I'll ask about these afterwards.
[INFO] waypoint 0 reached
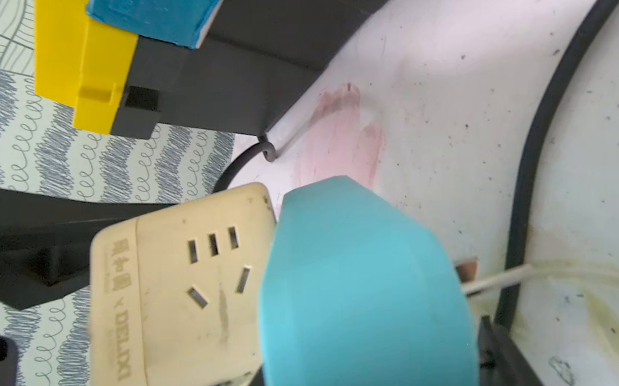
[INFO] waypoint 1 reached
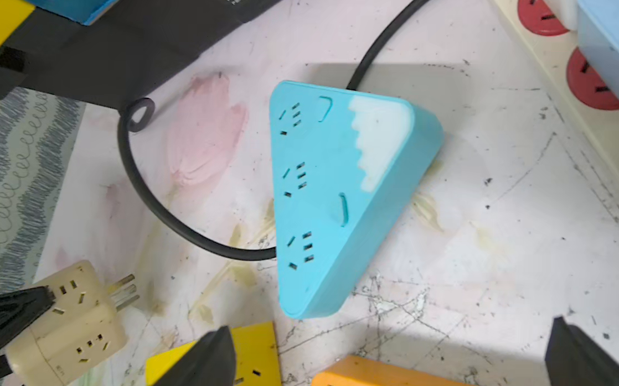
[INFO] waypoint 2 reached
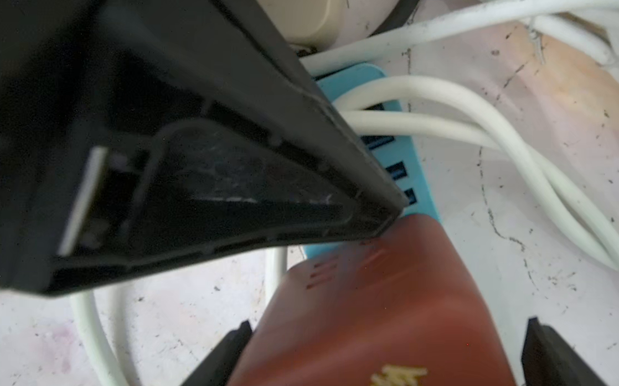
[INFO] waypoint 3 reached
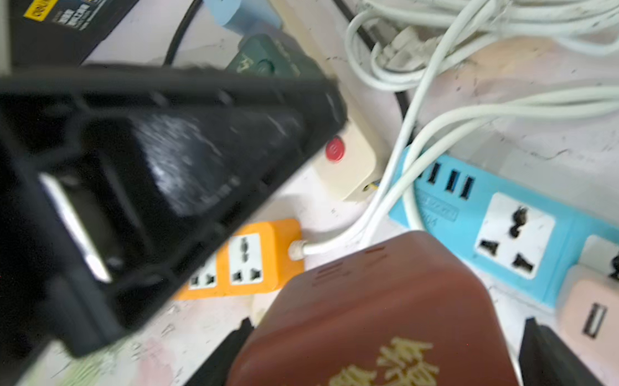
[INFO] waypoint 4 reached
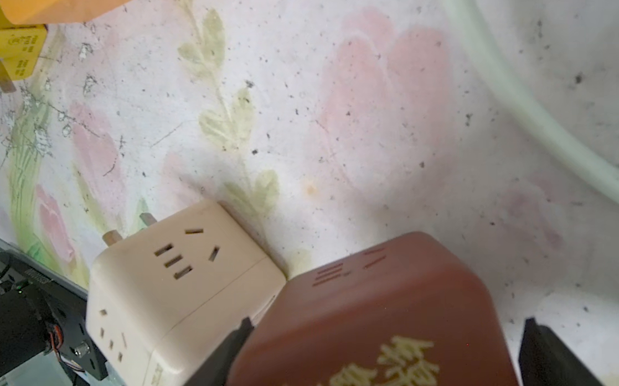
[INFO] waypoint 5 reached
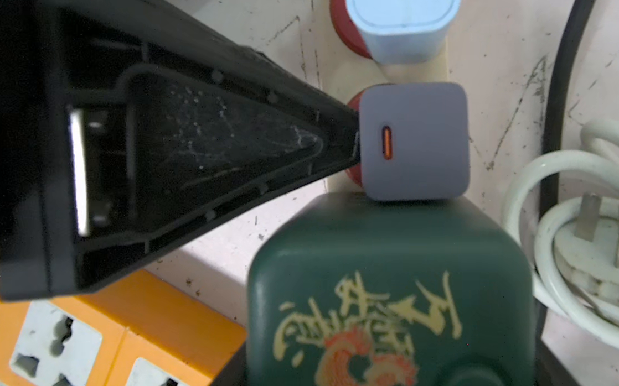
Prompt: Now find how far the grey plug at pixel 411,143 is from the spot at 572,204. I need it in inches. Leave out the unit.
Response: 3.1

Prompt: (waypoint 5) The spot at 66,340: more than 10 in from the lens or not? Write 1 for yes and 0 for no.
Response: 0

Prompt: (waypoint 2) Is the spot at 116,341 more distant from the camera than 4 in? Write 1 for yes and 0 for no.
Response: 1

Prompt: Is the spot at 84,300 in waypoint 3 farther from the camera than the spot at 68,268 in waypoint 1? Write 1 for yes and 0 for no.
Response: 0

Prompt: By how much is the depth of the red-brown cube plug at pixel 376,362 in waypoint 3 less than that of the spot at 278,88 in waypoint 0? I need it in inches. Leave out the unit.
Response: 10.0

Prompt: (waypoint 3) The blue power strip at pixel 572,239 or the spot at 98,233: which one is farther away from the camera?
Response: blue power strip at pixel 572,239

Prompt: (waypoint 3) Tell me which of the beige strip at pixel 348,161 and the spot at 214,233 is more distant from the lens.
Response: beige strip at pixel 348,161

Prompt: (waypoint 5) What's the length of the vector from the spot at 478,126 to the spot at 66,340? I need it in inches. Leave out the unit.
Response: 7.5

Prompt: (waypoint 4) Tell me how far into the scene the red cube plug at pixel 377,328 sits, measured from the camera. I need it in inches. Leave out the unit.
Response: 2.7

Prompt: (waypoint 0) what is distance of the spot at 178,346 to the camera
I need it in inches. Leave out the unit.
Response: 4.9

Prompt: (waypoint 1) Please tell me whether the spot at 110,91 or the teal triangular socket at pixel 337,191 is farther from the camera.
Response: spot at 110,91

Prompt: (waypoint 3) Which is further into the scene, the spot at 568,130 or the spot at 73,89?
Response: spot at 568,130

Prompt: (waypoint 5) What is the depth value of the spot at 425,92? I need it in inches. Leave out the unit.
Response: 3.5

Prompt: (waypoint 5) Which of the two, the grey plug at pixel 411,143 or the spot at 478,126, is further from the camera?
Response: spot at 478,126

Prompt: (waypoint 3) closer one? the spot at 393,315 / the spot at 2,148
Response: spot at 393,315

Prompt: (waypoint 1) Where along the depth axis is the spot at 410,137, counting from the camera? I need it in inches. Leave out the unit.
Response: 7.3

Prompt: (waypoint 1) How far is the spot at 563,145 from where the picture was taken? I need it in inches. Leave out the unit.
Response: 7.0

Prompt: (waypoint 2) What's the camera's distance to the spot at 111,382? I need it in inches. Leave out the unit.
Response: 7.5

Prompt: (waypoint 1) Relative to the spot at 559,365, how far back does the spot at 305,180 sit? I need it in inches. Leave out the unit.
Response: 6.1

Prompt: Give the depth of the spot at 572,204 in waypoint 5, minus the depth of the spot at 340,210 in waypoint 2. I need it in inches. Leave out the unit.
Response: 1.0

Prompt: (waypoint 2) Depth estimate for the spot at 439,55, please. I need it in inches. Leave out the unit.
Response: 5.5

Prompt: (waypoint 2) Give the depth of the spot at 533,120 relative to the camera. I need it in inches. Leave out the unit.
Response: 5.5

